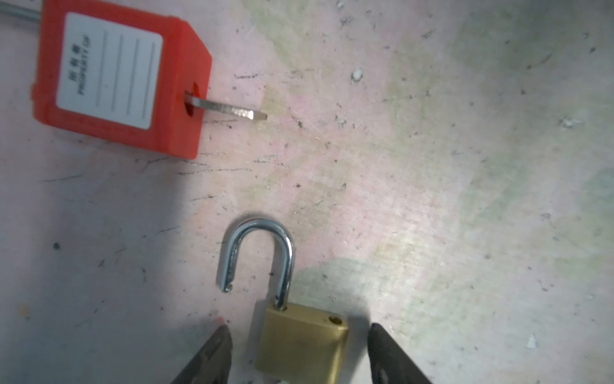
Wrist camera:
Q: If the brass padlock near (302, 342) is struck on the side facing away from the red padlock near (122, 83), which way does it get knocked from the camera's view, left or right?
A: left
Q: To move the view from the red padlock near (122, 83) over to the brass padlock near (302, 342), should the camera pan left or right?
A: right
